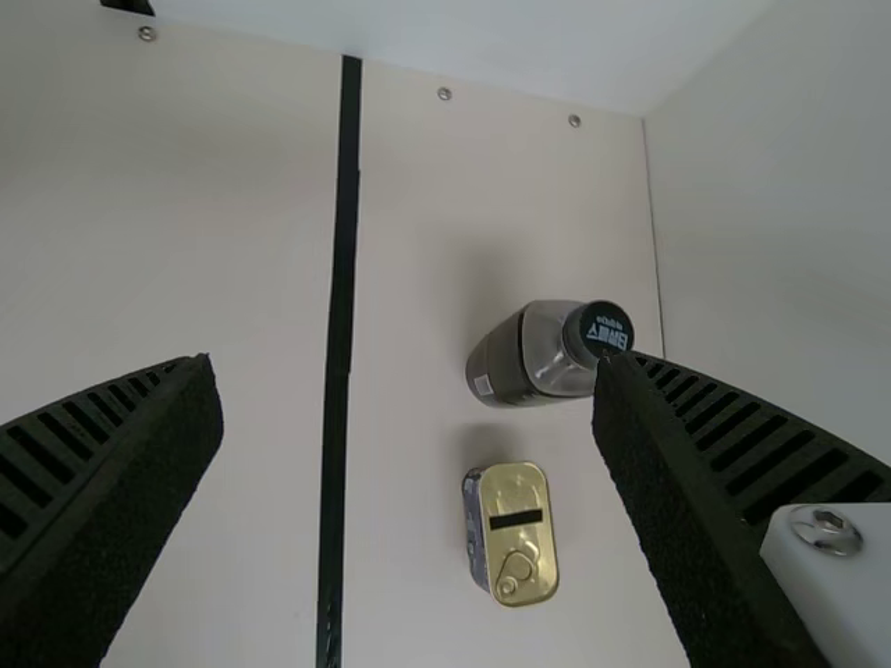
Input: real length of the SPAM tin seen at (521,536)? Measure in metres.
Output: 0.100
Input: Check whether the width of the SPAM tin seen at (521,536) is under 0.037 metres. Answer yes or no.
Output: no
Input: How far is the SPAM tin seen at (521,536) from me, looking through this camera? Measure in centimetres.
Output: 40.1
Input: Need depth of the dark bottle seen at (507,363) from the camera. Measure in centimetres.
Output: 37.4
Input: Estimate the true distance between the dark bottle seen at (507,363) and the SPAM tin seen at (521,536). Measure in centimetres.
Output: 13.2
